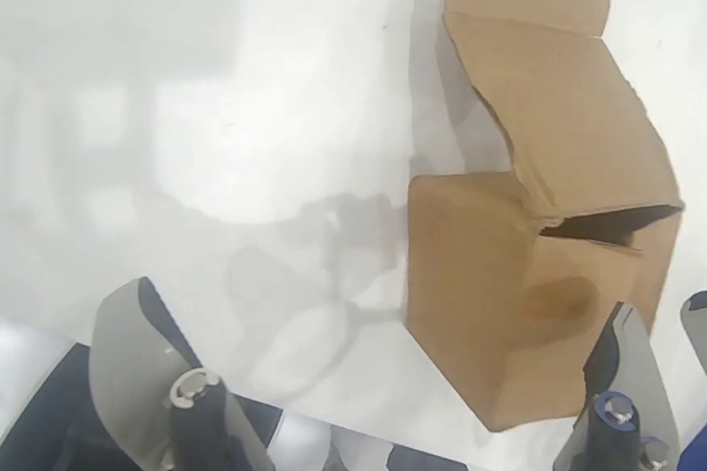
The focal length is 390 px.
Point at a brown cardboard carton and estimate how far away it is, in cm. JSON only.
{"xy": [523, 261], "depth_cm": 12.1}
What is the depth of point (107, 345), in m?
0.083
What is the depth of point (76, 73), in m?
0.116
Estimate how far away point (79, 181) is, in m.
0.128
